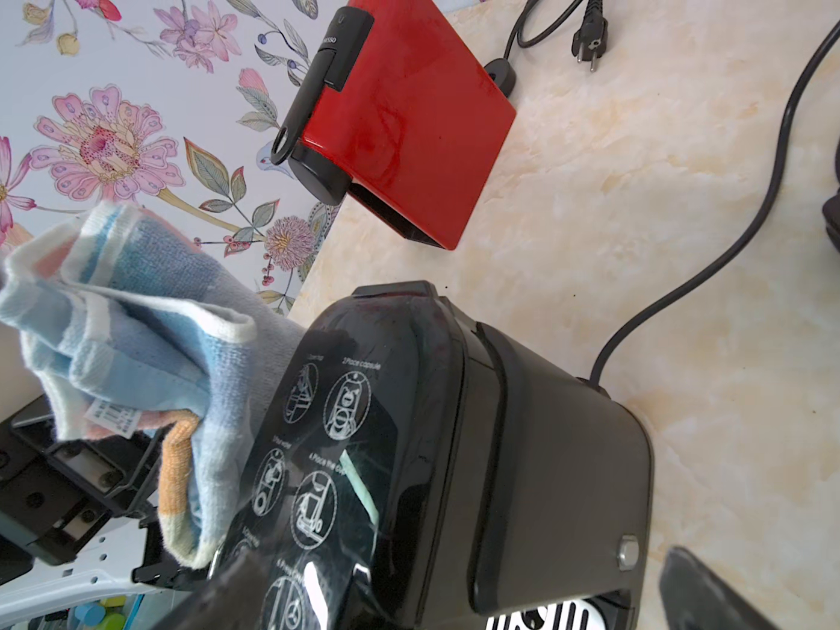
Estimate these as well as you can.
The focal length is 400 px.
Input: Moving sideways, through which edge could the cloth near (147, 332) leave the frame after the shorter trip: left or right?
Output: left
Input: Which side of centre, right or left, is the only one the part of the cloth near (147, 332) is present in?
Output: left
